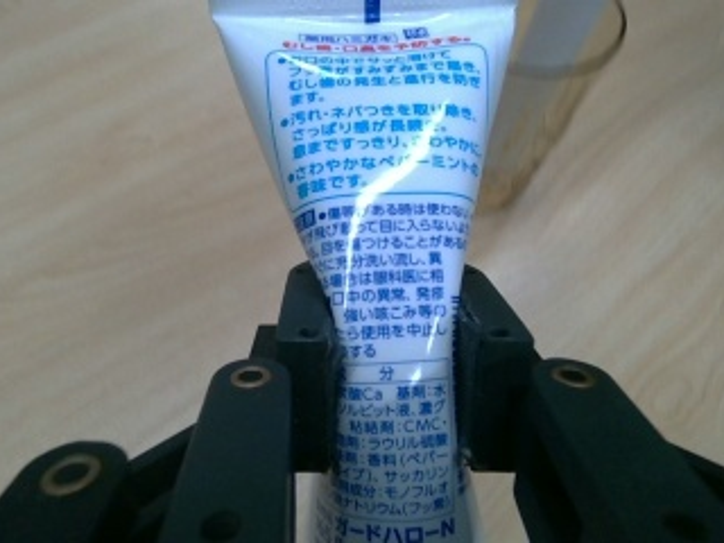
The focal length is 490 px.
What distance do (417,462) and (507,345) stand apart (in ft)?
0.07

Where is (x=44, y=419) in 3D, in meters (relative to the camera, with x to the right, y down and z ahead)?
(-0.142, 0.066, 0.208)

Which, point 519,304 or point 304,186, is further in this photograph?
point 519,304

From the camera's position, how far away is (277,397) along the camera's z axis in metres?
0.07

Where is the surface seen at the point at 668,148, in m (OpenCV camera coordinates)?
(0.181, -0.073, 0.300)

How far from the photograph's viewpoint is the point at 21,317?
22.8cm

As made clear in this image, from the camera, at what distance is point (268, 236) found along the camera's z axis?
0.842 ft

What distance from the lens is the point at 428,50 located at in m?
0.08

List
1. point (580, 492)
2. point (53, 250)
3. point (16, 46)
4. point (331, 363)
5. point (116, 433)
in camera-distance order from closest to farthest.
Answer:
point (580, 492)
point (331, 363)
point (116, 433)
point (53, 250)
point (16, 46)

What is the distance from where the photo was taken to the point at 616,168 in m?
0.29

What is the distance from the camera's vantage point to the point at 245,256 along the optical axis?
250mm

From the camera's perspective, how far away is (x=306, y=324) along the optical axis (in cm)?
7.8

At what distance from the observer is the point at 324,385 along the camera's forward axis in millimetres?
76

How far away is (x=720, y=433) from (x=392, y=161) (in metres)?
0.23

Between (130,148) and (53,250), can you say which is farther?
(130,148)

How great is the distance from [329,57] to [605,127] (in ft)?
0.90

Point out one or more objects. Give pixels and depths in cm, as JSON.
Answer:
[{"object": "white tube", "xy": [376, 170], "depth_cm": 8.0}]
